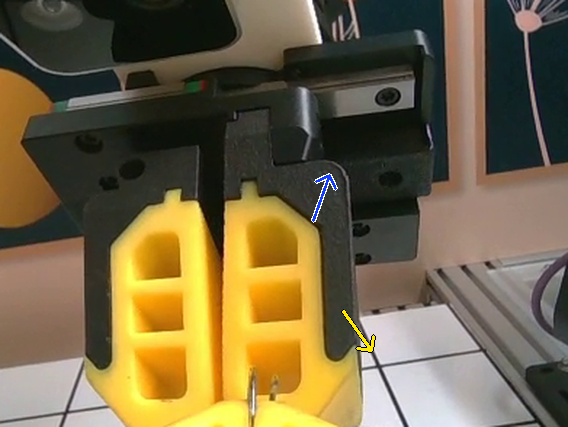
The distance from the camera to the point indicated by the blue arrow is 11.9 cm.
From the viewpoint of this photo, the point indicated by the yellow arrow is 57.2 cm away.
